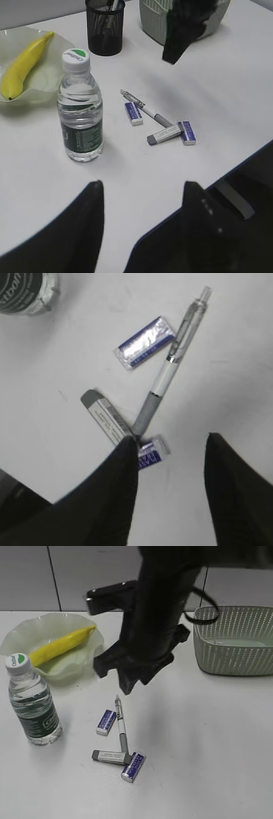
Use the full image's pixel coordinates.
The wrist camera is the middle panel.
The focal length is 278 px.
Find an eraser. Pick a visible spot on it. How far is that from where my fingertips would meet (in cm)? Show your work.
Where the fingertips would meet: at (172, 457), depth: about 12.1 cm
Eraser: at (154, 454), depth: about 23.7 cm
Ahead = object depth - fingertip depth = 23.7 - 12.1 = 11.6 cm
Right of the fingertips: about -1.6 cm
Down from the fingertips: about 2.1 cm
Straight-line distance = sqrt(ahead^2 + right^2 + down^2) = sqrt(11.6^2 + (-1.6)^2 + 2.1^2) = 11.9 cm
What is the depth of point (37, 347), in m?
0.232
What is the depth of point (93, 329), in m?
0.225
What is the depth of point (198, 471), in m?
0.245
